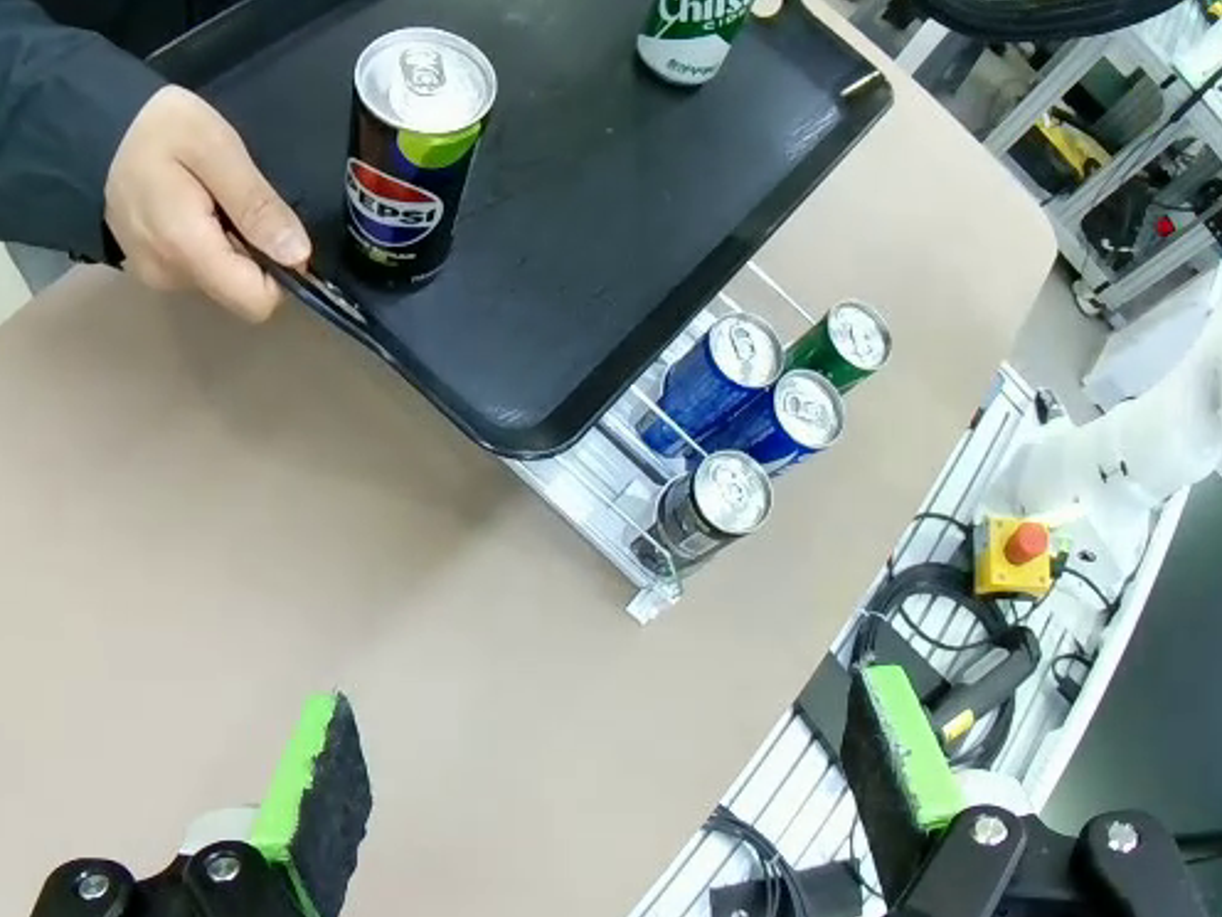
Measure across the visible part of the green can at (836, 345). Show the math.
Physical size ≈ 4.9 cm
Opposite edges: (816, 323), (866, 377)
Apparent size = √((866 - 816)² + (377 - 323)²) = 74 px
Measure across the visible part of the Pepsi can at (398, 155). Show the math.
Physical size ≈ 5.1 cm
Opposite edges: (350, 151), (472, 162)
Apparent size = √((472 - 350)² + (162 - 151)²) = 122 px
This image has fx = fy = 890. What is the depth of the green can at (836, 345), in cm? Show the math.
Depth = focal length · physical size / apparent size = 890 · 4.9 / 74 = 58.9 cm
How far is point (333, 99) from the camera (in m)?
0.452
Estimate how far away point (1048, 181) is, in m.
2.161
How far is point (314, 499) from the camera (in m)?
0.579
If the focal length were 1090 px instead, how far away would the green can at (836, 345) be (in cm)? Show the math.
Depth = focal length · physical size / apparent size = 1090 · 4.9 / 74 = 72.2 cm
